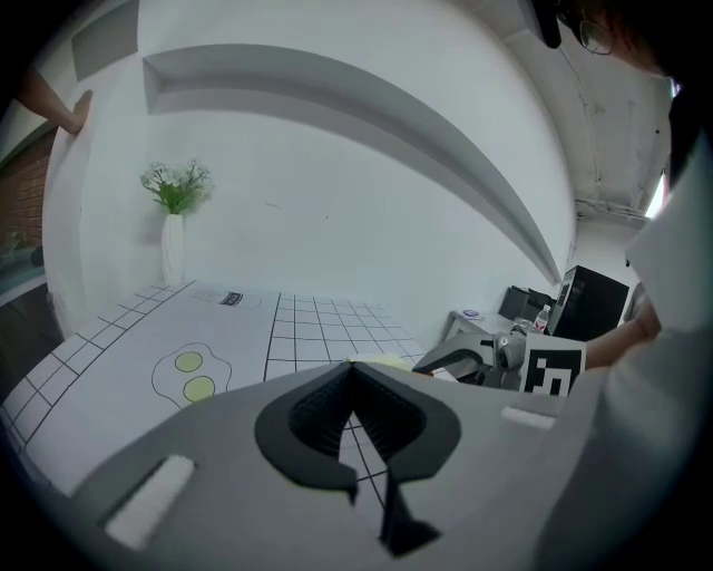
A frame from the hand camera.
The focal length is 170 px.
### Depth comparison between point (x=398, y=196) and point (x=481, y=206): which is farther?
Point (x=481, y=206)

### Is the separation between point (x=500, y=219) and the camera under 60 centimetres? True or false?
False

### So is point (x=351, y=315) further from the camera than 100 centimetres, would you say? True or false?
False

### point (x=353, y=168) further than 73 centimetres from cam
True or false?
False

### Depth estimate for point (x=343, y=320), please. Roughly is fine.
~48 centimetres

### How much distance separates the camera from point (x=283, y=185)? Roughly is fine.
~45 centimetres

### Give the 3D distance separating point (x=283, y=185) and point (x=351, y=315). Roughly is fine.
~46 centimetres

